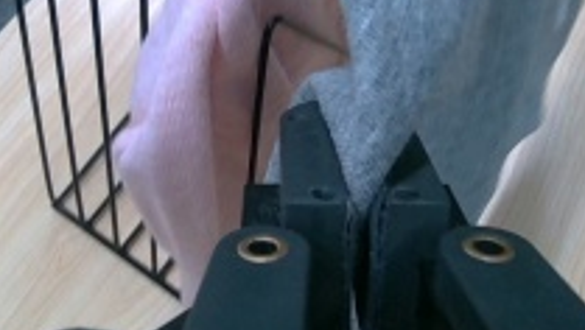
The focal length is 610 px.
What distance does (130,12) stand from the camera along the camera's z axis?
1.539 feet

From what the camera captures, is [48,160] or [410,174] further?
[48,160]

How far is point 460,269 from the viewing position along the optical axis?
7.0 cm

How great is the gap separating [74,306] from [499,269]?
0.349 meters

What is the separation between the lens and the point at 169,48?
20.8cm

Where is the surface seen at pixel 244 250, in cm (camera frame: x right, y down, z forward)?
(-0.6, 1.0, 7.4)

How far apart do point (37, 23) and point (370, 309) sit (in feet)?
1.542

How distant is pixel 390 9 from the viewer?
8.7cm

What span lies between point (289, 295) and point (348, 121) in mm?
34

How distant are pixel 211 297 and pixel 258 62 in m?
0.164

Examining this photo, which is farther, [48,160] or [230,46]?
[48,160]

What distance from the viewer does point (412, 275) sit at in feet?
0.272

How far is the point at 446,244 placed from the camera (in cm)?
7.5

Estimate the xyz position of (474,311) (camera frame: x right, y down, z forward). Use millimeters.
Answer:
(19, 15, 64)

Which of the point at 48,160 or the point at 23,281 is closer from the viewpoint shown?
the point at 23,281

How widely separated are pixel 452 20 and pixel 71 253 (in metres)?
0.349

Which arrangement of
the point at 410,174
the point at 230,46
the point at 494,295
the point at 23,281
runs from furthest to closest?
the point at 23,281, the point at 230,46, the point at 410,174, the point at 494,295

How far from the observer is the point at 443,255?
73 mm

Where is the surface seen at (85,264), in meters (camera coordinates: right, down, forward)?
(-0.130, 0.062, 0.383)

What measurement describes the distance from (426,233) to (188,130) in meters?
0.142

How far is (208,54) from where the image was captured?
0.668 ft

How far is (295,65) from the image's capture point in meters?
0.241

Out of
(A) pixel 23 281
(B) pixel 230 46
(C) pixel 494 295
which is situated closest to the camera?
(C) pixel 494 295
